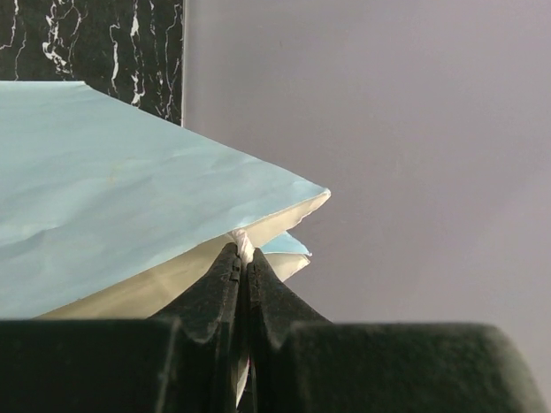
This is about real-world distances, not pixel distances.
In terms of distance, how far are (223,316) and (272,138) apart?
0.55m

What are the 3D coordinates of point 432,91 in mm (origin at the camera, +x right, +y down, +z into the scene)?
(209, -154, 527)

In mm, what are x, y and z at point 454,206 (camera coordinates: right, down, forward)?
(237, 0, 524)

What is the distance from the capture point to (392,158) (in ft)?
1.81

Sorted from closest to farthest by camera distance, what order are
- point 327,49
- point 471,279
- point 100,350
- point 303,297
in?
point 100,350 < point 471,279 < point 327,49 < point 303,297

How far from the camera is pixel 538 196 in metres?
0.49

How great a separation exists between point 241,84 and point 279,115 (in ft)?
0.29

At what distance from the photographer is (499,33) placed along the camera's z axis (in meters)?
0.50

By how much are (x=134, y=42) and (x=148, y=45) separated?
2.8 centimetres

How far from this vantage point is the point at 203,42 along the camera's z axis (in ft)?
2.15

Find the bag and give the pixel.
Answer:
(42, 188)

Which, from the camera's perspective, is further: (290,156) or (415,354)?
(290,156)

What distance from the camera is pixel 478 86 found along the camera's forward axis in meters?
0.51

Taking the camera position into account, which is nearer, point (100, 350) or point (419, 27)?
point (100, 350)

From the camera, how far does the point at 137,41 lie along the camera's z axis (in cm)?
51.9

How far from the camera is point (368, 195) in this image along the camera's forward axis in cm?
56.6

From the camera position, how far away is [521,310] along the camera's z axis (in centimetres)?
50.4

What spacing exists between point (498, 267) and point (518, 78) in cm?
23.9
